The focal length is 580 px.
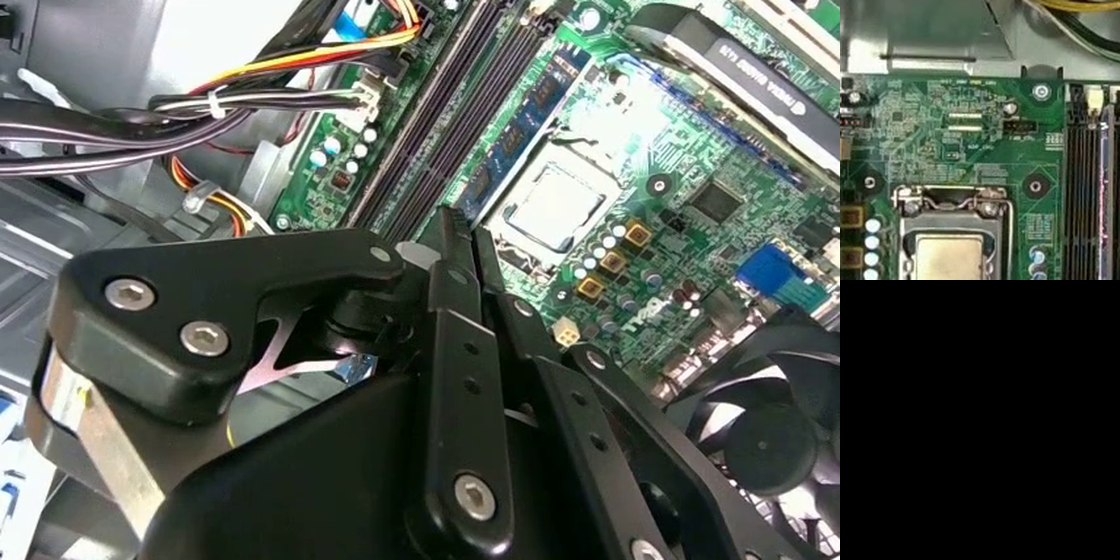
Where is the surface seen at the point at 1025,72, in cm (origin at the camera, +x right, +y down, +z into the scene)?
(2.2, -3.2, 27.4)

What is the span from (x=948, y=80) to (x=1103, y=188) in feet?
0.282

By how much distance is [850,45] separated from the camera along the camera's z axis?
0.817 feet

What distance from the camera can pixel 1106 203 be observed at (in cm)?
25.5

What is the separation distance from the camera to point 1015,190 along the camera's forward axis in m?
0.267

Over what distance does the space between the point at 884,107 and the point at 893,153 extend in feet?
0.071

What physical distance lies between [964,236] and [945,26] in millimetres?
108

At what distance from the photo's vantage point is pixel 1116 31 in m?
0.271

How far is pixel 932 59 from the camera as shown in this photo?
27.7cm

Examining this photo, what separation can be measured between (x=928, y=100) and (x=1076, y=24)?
0.076 metres

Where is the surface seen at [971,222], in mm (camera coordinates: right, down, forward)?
(-3, 37, 264)

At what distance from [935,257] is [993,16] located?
0.429 feet

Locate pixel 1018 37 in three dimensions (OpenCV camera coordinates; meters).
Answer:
(0.019, -0.049, 0.276)

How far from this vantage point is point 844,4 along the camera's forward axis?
0.541ft

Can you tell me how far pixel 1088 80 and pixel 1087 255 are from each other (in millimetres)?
80

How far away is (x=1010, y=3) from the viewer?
23.1 centimetres

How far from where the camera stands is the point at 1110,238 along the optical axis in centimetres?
25.4

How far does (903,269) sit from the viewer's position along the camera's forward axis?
0.266 m
